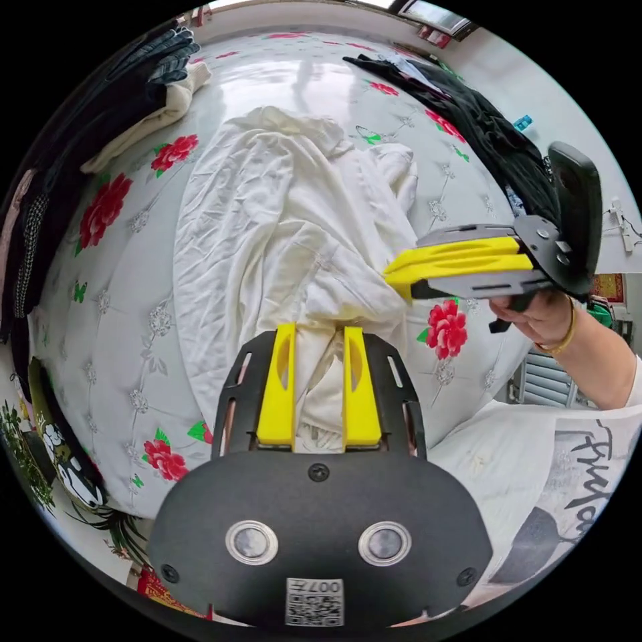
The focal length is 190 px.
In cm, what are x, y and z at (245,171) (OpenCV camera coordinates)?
(-7.8, -15.5, 14.1)

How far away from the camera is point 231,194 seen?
14.2cm

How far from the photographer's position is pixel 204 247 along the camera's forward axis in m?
0.141

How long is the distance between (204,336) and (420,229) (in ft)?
0.797

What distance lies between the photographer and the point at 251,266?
14.1 centimetres

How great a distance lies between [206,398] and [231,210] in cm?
17.2

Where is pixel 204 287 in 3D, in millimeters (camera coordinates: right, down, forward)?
(-103, -33, 142)

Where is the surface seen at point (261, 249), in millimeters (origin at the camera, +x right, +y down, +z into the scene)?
(-51, -63, 142)

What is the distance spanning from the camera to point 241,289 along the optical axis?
0.142m

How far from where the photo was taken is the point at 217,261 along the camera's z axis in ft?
0.466

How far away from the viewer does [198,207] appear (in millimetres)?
136

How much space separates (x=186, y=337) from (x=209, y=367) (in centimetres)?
3.5

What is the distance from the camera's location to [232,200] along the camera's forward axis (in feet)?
0.468

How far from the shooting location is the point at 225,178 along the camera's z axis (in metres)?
0.138

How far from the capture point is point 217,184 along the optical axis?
13.8 centimetres
